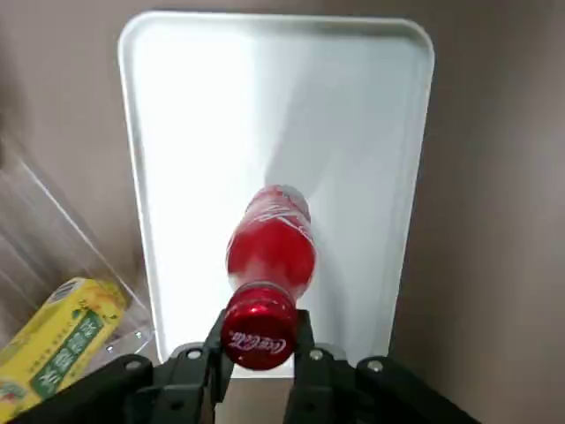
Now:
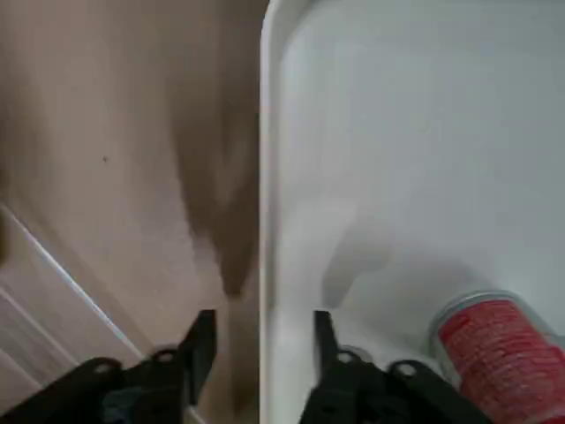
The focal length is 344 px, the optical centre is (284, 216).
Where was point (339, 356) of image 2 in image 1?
on the gripper
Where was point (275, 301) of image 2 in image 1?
[147, 186]
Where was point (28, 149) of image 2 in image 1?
[12, 105]
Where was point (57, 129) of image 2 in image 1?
[28, 94]
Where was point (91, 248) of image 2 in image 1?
[46, 160]
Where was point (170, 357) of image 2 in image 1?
on the gripper
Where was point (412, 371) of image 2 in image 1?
on the gripper
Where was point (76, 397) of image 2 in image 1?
on the gripper
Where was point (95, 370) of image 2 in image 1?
on the gripper
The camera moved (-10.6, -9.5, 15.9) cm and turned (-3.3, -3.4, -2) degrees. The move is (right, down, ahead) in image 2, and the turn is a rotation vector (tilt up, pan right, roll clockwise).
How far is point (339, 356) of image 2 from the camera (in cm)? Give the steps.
Same point in image 1: it moves with the camera, so can't triangulate
Depth ~ 10.9 cm
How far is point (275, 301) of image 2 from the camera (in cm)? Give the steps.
Same point in image 1: (147, 186)
Lens distortion: small
With the camera's turn undone = (147, 186) rotated by (3.3, 3.4, 2) degrees = (171, 162)
Shift in y = 162 - 301 = -139 px
Pixels from centre = 162 - 216 = -54 px
Depth = (focal length * move down - pixels from centre * move ahead) / shift = (344 * (-9.5) - (-54) * 15.9) / (-139) = (-3268 - (-858.6)) / (-139) = -2409.4 / (-139) = 17.3 cm
